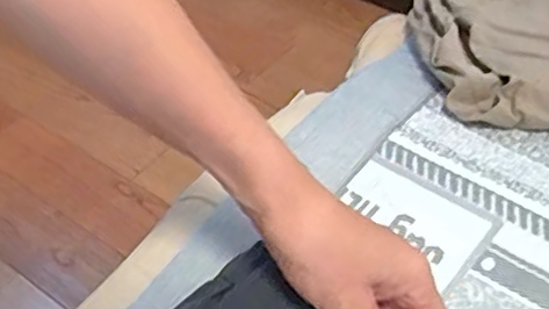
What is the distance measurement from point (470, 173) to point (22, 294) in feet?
2.75

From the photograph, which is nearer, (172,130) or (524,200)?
(172,130)

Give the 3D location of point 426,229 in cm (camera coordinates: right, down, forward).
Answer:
(10.4, 5.1, 46.2)

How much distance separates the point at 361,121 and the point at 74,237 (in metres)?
0.76

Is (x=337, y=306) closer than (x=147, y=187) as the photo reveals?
Yes

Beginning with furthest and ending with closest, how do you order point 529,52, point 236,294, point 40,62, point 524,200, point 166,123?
point 40,62 > point 529,52 > point 524,200 > point 236,294 > point 166,123

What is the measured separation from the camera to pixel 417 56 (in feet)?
1.91

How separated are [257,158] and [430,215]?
176mm

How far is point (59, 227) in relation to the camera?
118.0 cm

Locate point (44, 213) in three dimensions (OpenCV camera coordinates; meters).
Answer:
(-0.409, 0.105, 1.212)

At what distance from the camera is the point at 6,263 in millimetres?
1138

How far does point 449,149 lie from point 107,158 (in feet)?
3.01

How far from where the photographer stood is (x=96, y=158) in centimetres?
131.5

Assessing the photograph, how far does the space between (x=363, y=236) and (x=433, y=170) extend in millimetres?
153

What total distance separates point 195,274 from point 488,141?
245 millimetres

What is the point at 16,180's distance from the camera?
1274 millimetres

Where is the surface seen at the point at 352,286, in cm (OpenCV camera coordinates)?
(4.1, 7.0, 35.9)

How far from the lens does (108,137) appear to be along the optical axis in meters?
1.35

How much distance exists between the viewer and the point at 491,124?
1.720 ft

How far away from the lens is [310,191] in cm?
36.0

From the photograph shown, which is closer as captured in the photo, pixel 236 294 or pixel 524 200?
pixel 236 294

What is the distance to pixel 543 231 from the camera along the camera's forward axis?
458 millimetres

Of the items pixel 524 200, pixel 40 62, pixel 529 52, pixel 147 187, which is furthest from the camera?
pixel 40 62
